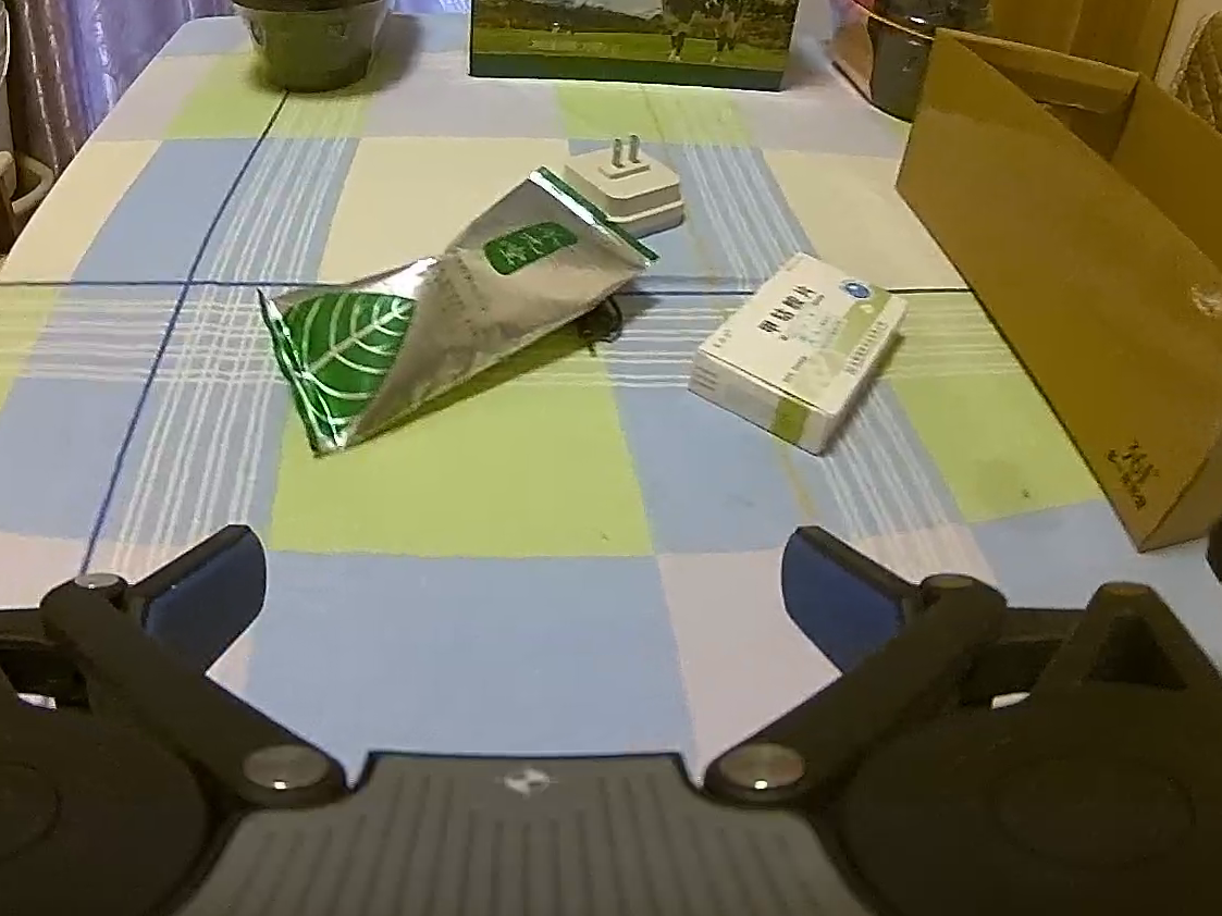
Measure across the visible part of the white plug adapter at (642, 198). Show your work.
Real size ~ 6.5 cm
Edges: (594, 151), (672, 227)
Size in pixels = sqrt((672 - 594)**2 + (227 - 151)**2) = 109 px
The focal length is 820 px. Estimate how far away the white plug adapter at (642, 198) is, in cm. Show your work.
Depth = focal length * real size / size in pixels = 820 * 6.5 / 109 = 48.9 cm
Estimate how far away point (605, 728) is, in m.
0.239
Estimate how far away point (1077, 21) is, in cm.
80.1
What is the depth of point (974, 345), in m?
0.411
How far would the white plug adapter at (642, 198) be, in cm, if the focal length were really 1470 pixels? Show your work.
Depth = focal length * real size / size in pixels = 1470 * 6.5 / 109 = 87.7 cm
